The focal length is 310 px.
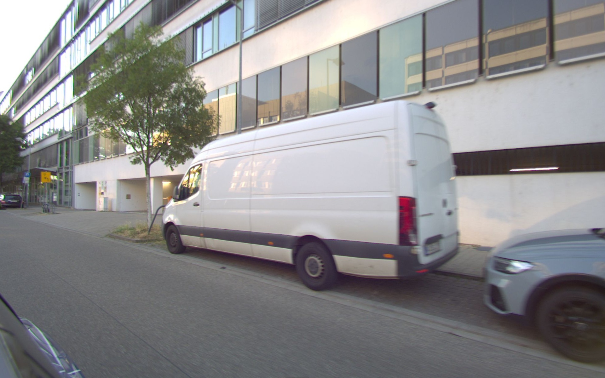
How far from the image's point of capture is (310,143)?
473 centimetres

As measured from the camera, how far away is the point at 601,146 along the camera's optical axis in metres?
7.37

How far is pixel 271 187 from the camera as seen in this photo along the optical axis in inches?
204

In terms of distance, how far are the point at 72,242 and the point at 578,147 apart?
14070 mm

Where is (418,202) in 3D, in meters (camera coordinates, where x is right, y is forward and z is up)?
(1.41, 3.68, -0.16)

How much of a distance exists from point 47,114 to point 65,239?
3690 cm

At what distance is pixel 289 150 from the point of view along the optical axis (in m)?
5.03

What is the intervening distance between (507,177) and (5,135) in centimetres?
4615

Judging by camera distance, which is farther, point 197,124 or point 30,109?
point 30,109

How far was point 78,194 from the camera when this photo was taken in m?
30.7

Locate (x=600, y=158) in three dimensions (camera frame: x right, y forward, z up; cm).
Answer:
(947, 983, 88)

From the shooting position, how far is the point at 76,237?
10.7 meters

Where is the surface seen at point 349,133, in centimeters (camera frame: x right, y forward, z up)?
(71, 430, 72)

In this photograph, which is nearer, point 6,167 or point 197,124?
point 197,124

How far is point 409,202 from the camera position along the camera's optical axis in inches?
144

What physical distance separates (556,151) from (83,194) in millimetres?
35992

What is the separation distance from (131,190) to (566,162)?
2583 cm

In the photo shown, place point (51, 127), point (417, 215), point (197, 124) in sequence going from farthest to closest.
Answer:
point (51, 127) > point (197, 124) > point (417, 215)

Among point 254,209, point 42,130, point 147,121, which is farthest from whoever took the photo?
point 42,130

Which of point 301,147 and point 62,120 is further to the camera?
point 62,120

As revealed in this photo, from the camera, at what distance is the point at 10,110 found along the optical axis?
56541 mm

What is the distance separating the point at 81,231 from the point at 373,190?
12.6m

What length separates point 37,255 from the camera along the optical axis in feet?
24.9
